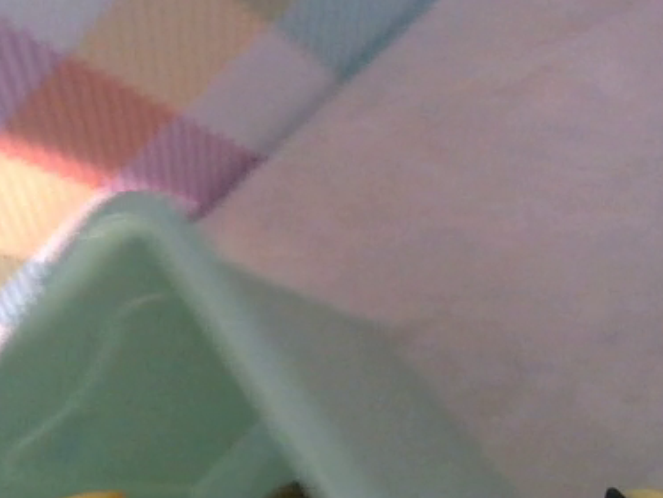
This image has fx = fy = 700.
Looking at this photo, is the spot at 483,488 or the spot at 559,160 farther from where the picture was taken? Reply in plain English.
Answer: The spot at 559,160 sits farther back.
What is the true 3D distance from the spot at 541,114 to the spot at 483,488? Reply in plain English.
Answer: I get 21.5 cm.
Tell me the distance from the viewpoint to the spot at 541,114. Reply in plain English.
Answer: 40.7 cm or so.
Distance from the spot at 559,160 to the spot at 569,326? Reply in plain English.
Answer: About 9.6 cm apart.
